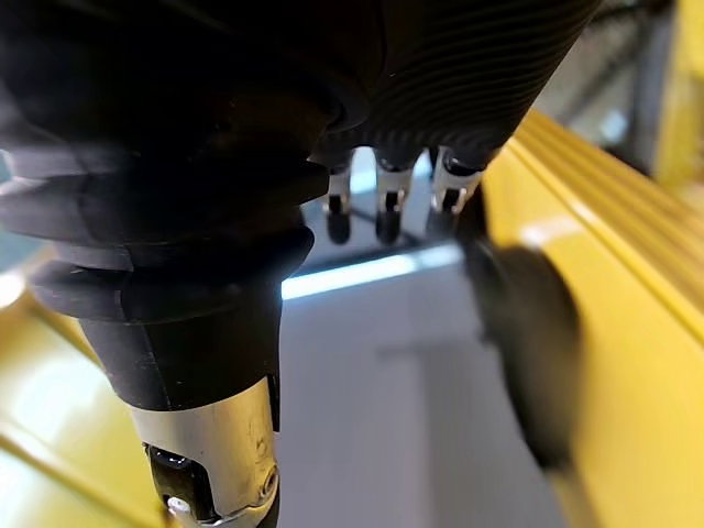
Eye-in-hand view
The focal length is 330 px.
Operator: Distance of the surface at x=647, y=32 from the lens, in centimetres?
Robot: 65.8
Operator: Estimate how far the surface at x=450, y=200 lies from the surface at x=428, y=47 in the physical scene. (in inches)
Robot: 3.3
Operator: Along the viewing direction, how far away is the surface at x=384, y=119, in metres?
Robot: 0.090
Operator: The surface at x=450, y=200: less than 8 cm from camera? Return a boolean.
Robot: False
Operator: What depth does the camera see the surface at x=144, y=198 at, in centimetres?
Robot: 4.7
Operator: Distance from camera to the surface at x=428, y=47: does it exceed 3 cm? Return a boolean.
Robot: True
